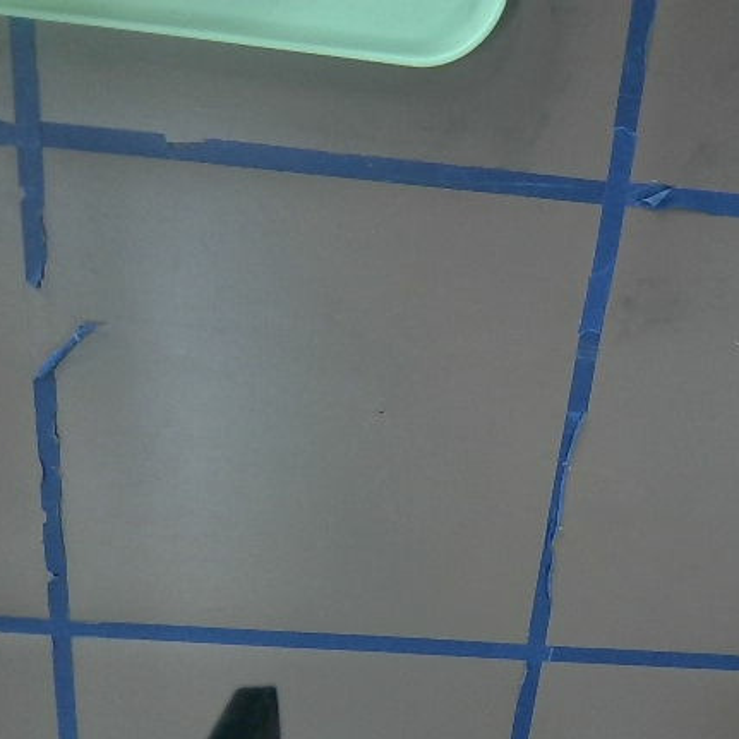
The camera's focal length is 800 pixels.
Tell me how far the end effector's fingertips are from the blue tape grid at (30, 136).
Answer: Approximately 29.9cm.
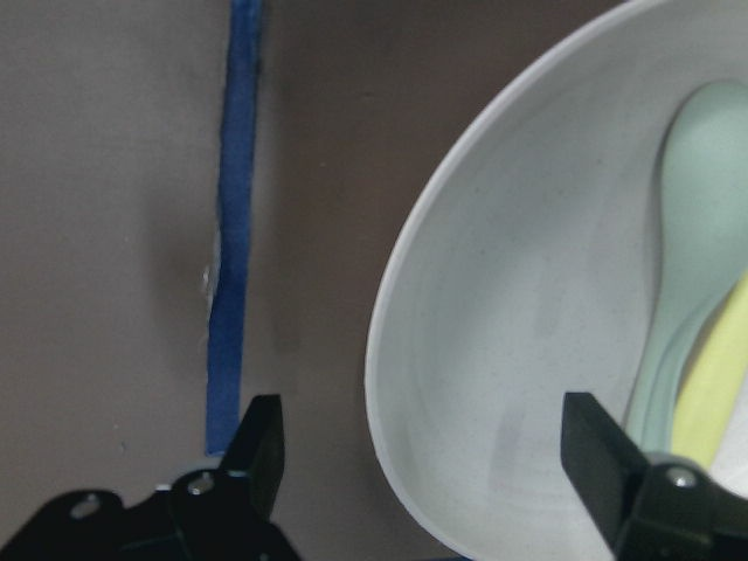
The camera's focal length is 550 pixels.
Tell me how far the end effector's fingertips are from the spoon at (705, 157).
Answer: Approximately 10.9cm.
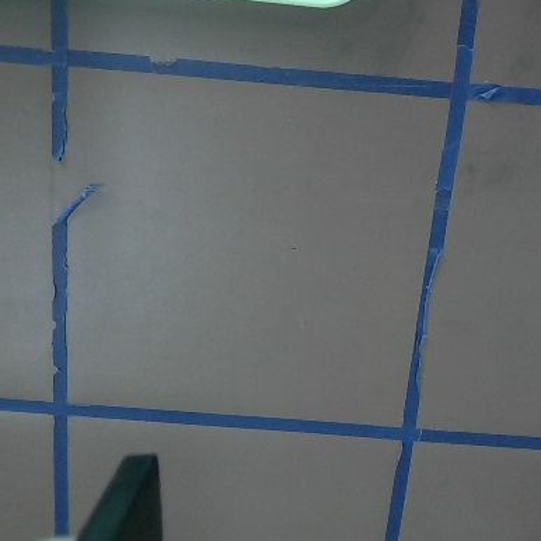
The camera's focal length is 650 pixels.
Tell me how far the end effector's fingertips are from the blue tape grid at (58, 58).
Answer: Approximately 32.5cm.
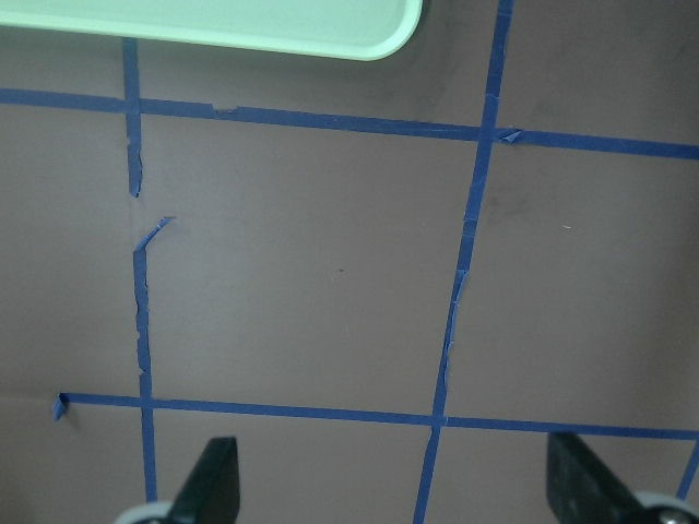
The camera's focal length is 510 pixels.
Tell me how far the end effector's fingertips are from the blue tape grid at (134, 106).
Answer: Approximately 29.3cm.
